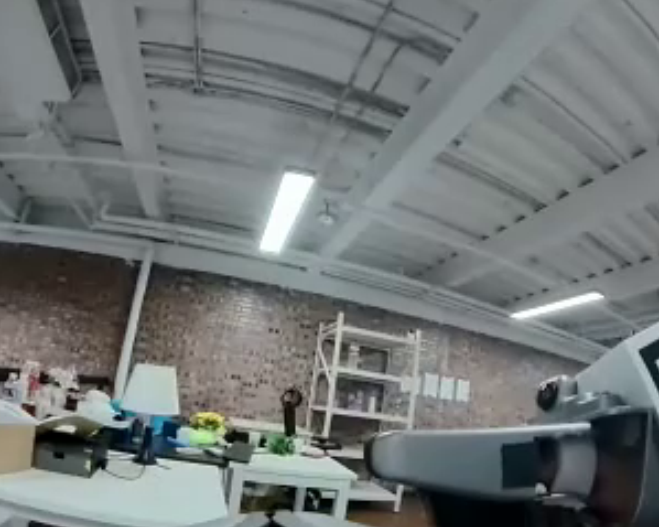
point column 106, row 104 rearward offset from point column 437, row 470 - 2.10 meters
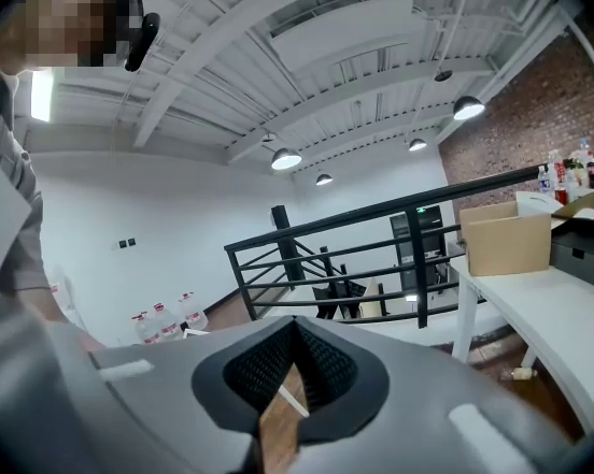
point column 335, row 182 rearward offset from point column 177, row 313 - 3.76 meters
